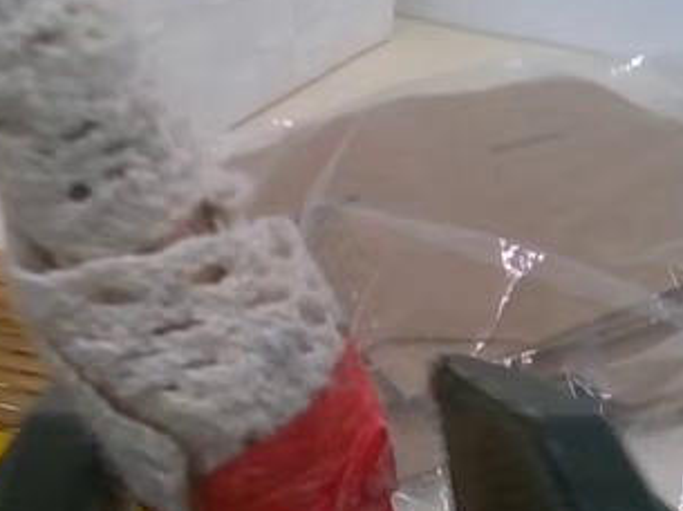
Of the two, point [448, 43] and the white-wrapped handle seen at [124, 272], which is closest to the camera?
the white-wrapped handle seen at [124, 272]
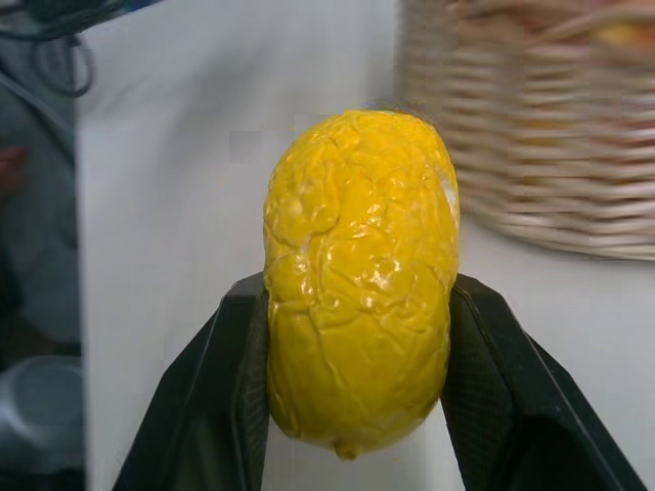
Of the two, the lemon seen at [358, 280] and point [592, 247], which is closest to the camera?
the lemon seen at [358, 280]
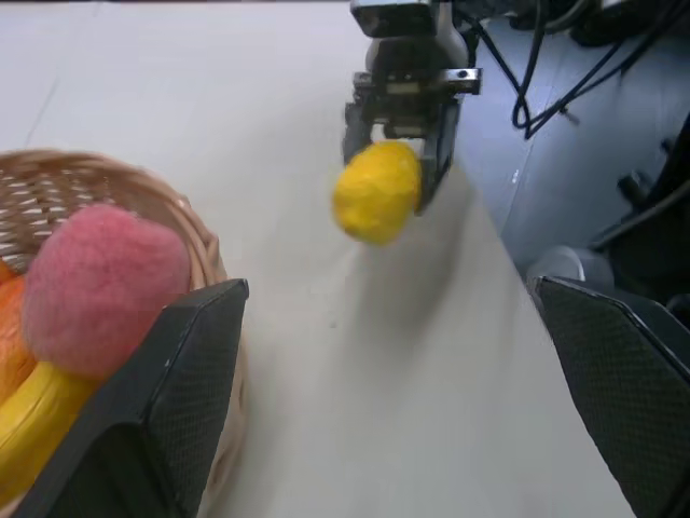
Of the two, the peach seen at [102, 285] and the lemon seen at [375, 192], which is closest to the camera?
the peach
